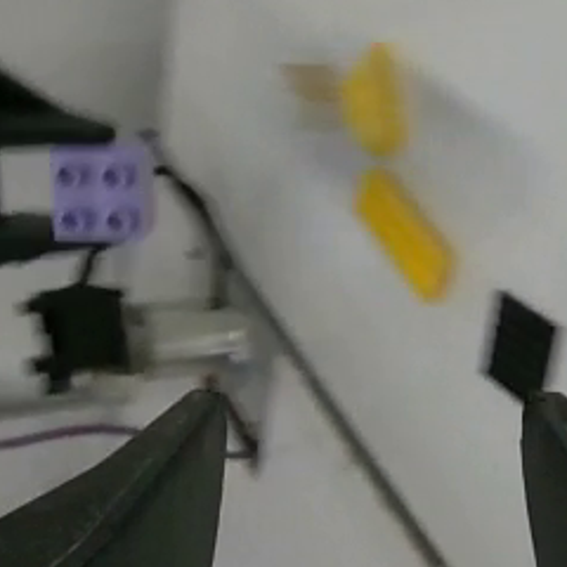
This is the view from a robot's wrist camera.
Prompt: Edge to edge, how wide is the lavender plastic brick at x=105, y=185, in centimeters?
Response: Close to 3.4 cm.

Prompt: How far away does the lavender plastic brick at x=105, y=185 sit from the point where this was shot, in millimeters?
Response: Roughly 317 mm from the viewpoint.

